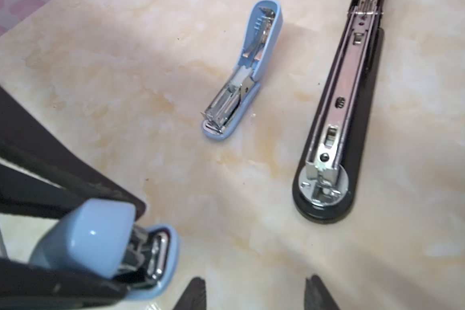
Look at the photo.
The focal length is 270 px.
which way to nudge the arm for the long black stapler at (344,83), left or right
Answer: right
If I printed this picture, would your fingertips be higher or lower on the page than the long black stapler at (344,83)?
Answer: lower
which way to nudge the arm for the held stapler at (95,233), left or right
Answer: left
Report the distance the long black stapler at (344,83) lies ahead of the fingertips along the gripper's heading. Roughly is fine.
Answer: 10 centimeters
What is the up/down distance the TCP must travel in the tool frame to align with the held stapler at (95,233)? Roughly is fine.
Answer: 2 centimeters up
